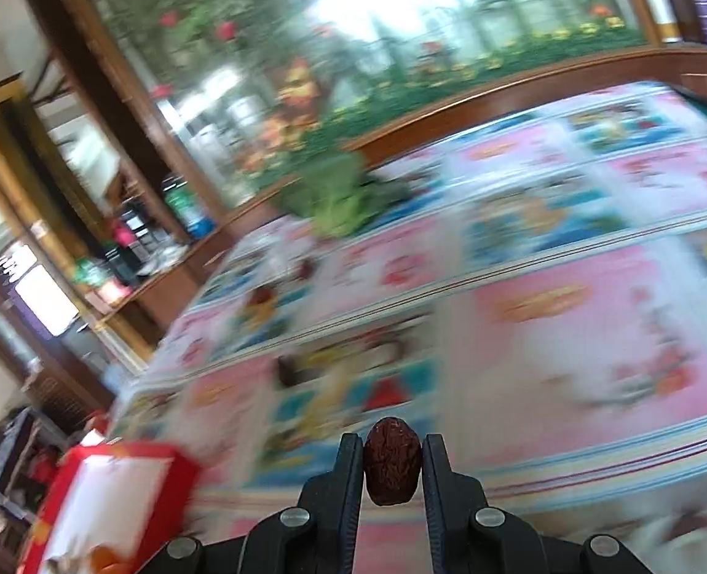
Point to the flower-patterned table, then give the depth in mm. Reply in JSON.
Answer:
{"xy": [612, 362], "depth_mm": 145}

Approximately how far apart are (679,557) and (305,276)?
0.400 m

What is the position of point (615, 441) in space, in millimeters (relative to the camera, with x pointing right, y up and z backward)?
(105, -59, -116)

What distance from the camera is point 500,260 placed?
0.253 meters

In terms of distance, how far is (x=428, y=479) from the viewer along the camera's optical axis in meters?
0.089

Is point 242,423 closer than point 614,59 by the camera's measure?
Yes

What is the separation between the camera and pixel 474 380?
0.605 ft

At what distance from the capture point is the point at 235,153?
141.9cm

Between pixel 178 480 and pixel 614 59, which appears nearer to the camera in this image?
pixel 178 480

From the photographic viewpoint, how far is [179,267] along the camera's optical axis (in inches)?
58.15

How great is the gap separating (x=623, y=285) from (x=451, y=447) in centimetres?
13.4

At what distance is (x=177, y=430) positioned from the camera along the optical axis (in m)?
0.318

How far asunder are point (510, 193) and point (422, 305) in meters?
0.159

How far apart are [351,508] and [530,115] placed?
533mm

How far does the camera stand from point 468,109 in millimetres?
1070

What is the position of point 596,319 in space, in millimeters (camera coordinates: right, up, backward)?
(126, -13, -168)

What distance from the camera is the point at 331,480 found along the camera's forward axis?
0.292 feet

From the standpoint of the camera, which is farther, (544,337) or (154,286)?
(154,286)
